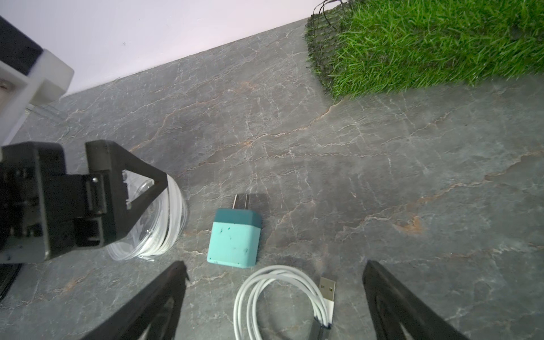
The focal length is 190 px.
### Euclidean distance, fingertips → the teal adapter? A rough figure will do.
0.08m

